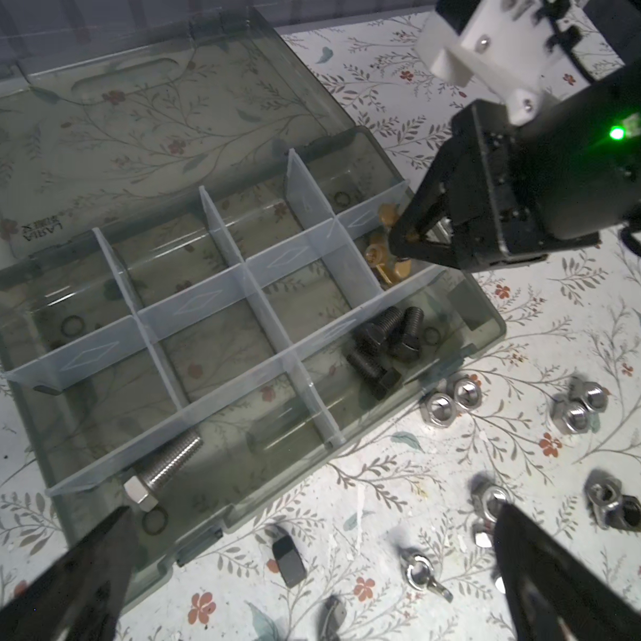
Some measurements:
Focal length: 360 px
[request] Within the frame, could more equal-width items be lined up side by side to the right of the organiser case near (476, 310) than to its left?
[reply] no
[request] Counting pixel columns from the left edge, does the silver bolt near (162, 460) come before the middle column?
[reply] yes
